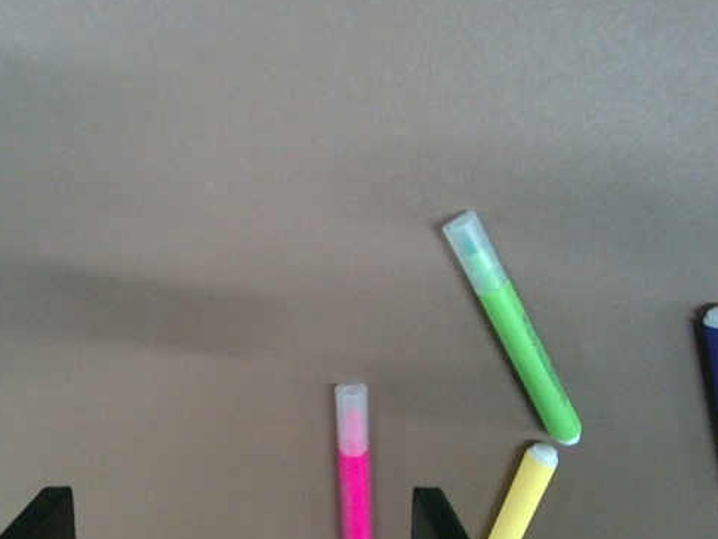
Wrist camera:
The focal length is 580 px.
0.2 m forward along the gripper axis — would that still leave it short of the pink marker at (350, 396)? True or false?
False
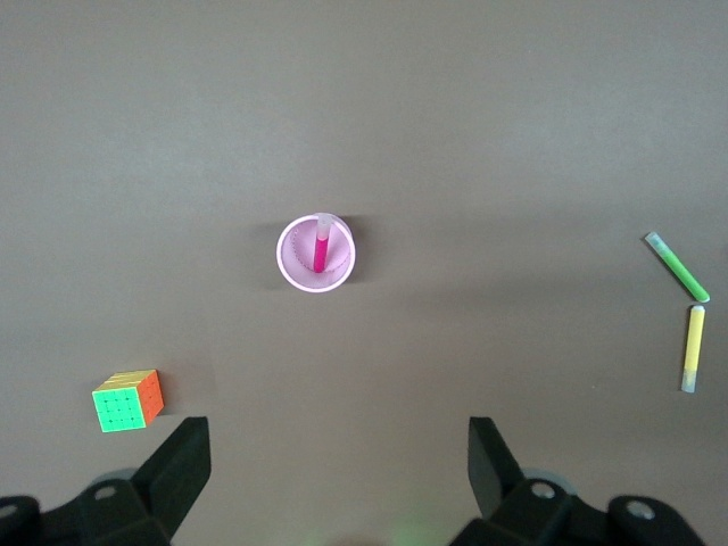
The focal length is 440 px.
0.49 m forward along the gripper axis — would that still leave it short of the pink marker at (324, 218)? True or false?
False
